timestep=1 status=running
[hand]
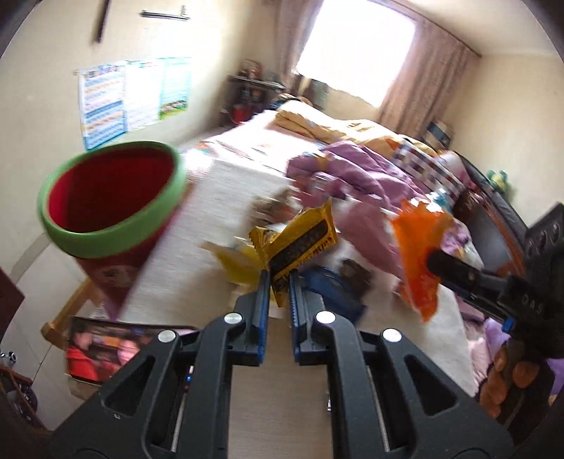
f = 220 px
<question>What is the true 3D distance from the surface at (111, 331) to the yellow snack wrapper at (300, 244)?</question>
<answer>Straight-line distance, the surface at (111, 331) to the yellow snack wrapper at (300, 244): 203 mm.</answer>
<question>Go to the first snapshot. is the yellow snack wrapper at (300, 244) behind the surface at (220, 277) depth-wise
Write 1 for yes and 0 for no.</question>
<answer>0</answer>
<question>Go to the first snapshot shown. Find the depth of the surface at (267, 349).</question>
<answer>In camera coordinates, the surface at (267, 349) has a depth of 194 mm.</answer>
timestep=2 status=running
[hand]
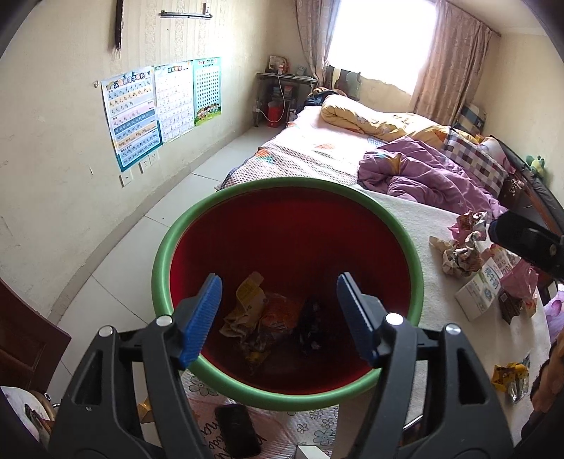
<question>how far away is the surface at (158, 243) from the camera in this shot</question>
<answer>Measured from the camera, the surface at (158, 243) is 1211 mm away.</answer>
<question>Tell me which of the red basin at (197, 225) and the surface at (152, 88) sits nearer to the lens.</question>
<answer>Of the red basin at (197, 225) and the surface at (152, 88), the lower depth value goes to the red basin at (197, 225).</answer>
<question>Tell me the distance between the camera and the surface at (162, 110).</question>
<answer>In camera coordinates, the surface at (162, 110) has a depth of 1182 mm.</answer>
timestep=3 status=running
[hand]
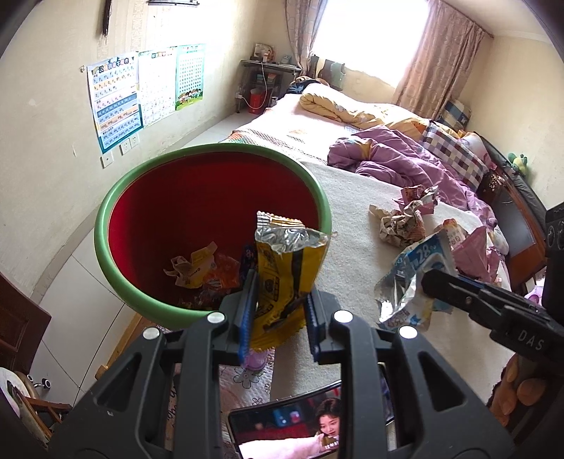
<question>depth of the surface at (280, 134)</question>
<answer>The camera's distance to the surface at (280, 134) comes out to 1222 mm.</answer>
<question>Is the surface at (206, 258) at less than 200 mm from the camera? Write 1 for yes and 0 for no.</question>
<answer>0</answer>
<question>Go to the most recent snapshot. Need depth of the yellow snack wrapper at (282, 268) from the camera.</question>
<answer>The distance between the lens and the yellow snack wrapper at (282, 268) is 100 mm.</answer>
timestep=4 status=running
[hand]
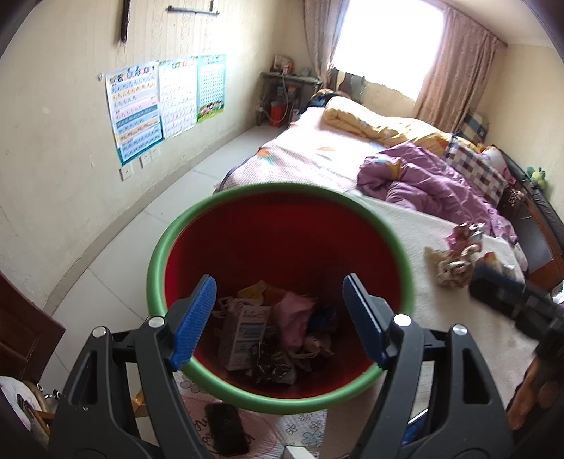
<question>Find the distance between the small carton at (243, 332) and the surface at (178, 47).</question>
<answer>Straight-line distance, the small carton at (243, 332) to the surface at (178, 47): 1633 mm.</answer>
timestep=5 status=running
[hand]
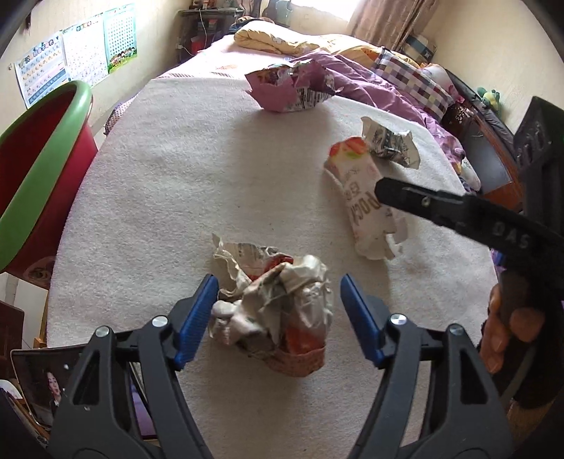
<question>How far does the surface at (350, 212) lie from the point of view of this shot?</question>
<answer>Along the camera's viewing axis, the surface at (350, 212) is 174 mm out.</answer>
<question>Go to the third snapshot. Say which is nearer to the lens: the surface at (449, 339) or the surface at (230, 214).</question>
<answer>Of the two, the surface at (449, 339) and the surface at (230, 214), the one nearest the camera is the surface at (449, 339).</answer>
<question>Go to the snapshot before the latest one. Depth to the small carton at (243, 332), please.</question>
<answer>Seen from the camera, the small carton at (243, 332) lies at a depth of 272 mm.</answer>
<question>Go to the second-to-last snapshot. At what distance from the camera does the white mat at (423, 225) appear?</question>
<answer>The range from the camera to the white mat at (423, 225) is 345 mm.</answer>
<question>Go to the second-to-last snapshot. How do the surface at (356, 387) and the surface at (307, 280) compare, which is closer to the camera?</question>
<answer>Measured from the camera, the closer of the surface at (356, 387) and the surface at (307, 280) is the surface at (356, 387).</answer>
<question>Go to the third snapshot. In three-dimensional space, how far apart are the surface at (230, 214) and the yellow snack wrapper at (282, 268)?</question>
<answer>The surface at (230, 214) and the yellow snack wrapper at (282, 268) are 256 mm apart.</answer>
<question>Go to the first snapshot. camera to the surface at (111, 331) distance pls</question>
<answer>From the lens, the surface at (111, 331) is about 143 mm away.</answer>
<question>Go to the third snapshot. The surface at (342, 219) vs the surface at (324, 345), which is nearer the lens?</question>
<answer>Between the surface at (324, 345) and the surface at (342, 219), the nearer to the camera turns out to be the surface at (324, 345).</answer>
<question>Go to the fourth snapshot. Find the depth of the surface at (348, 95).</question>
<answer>The surface at (348, 95) sits 2315 mm from the camera.</answer>
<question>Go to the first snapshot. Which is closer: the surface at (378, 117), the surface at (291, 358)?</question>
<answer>Comparing how far the surface at (378, 117) and the surface at (291, 358) are from the camera, the nearer is the surface at (291, 358).</answer>
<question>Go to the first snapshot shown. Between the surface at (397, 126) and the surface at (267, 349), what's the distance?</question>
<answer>The distance of the surface at (397, 126) from the surface at (267, 349) is about 2944 mm.</answer>
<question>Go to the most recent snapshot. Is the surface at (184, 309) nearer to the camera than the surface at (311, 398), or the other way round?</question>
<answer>Between the surface at (311, 398) and the surface at (184, 309), the one more in the foreground is the surface at (184, 309).</answer>
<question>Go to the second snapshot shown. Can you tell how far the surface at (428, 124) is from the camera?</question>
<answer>The camera's distance to the surface at (428, 124) comes out to 1408 mm.</answer>
